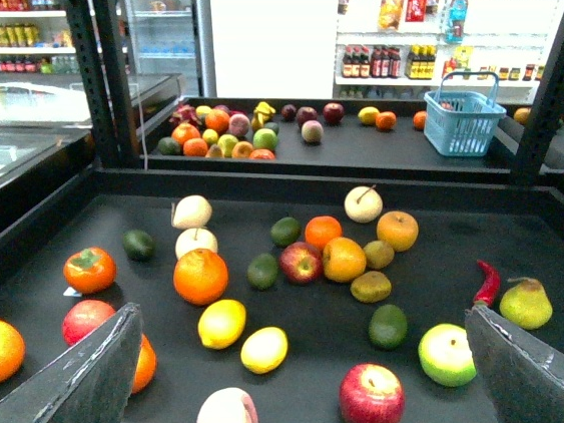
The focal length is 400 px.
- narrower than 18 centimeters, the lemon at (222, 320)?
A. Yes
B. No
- A. Yes
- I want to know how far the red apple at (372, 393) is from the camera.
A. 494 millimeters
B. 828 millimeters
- A. 494 millimeters
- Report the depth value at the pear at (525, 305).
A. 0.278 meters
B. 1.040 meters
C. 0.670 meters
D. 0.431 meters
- C. 0.670 meters
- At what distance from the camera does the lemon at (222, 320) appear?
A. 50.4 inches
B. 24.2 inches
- B. 24.2 inches
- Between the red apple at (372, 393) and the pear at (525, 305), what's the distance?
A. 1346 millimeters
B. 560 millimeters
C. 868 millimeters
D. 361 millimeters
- D. 361 millimeters
